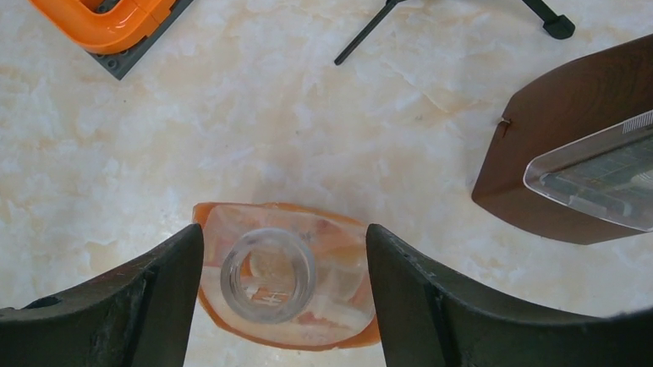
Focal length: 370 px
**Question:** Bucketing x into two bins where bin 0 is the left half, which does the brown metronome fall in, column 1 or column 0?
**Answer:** column 1

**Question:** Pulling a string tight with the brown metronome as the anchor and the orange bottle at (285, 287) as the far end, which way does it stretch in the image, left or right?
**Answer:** left

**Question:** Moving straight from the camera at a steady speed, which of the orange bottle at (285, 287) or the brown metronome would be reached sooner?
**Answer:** the orange bottle

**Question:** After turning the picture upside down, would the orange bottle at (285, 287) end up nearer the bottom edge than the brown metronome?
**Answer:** no

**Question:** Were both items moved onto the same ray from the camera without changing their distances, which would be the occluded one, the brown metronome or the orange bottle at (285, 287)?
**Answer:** the brown metronome

